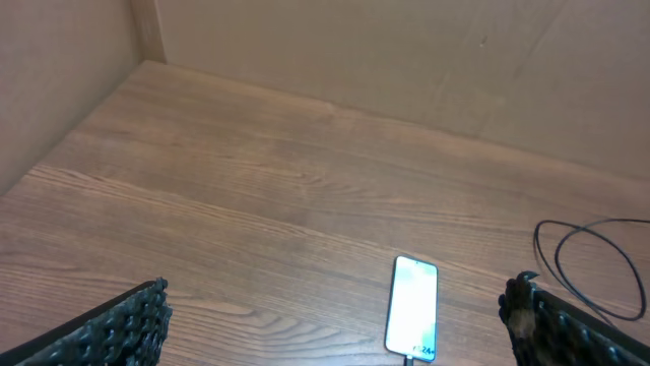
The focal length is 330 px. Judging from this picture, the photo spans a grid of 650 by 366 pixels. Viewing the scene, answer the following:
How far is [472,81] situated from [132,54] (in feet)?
2.66

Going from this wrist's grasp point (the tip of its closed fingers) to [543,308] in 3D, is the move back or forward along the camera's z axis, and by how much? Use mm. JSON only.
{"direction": "back", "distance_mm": 17}

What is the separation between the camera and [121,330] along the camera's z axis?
0.07 metres

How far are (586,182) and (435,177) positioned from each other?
40.5cm

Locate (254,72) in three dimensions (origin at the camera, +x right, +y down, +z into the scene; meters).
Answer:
(-0.176, -0.274, 0.813)

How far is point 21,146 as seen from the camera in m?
0.57

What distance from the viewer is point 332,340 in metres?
0.48

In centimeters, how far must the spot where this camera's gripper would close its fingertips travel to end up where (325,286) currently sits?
45.7

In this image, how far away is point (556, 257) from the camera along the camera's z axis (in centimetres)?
64.1

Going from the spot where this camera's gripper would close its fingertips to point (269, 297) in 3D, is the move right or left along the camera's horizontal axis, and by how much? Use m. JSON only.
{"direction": "left", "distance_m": 0.086}

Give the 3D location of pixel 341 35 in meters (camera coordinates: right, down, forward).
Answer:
(0.034, -0.320, 0.709)

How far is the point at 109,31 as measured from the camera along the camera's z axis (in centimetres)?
70.8

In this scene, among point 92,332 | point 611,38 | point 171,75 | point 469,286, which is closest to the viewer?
point 92,332

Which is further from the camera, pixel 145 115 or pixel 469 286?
pixel 145 115

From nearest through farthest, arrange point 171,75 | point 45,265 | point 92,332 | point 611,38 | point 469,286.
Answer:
point 92,332, point 45,265, point 469,286, point 611,38, point 171,75

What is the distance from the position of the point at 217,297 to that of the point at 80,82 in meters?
0.53

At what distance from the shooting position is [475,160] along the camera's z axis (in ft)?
2.58

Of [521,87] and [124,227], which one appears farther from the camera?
[521,87]

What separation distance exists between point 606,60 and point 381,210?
547mm

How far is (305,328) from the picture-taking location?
1.596 ft

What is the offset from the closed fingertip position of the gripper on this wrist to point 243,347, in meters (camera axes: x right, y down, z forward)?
(-0.115, 0.194, 0.363)

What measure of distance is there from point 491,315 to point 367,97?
53.5 centimetres

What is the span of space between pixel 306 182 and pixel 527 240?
459mm

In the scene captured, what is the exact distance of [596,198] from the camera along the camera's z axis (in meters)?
0.77

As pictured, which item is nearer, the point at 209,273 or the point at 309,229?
the point at 209,273

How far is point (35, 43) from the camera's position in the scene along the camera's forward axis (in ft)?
1.81

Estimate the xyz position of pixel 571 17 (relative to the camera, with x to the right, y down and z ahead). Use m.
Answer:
(0.460, -0.311, 0.612)
